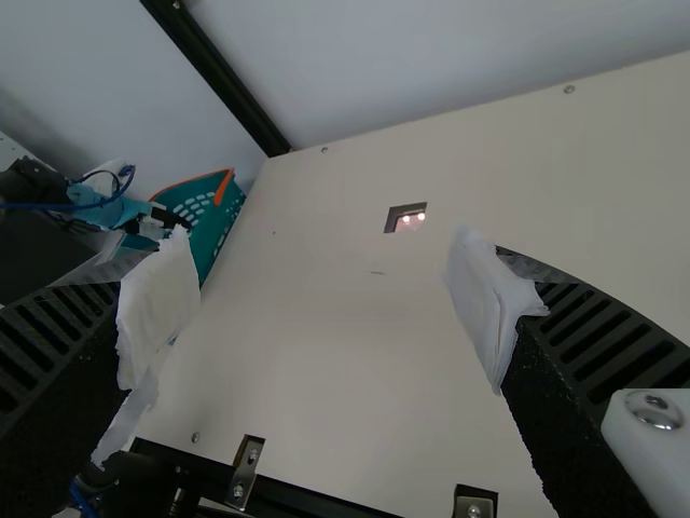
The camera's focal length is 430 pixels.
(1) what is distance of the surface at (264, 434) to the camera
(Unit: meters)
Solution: approx. 0.538 meters
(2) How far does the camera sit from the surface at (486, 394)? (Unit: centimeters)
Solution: approx. 43.3 centimeters
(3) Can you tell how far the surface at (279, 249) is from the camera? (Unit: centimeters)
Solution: approx. 73.8 centimeters
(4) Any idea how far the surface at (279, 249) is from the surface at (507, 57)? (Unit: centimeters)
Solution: approx. 47.8 centimeters
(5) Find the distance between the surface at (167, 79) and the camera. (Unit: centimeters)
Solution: approx. 87.1 centimeters
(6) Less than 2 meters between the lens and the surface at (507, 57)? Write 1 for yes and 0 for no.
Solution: 1
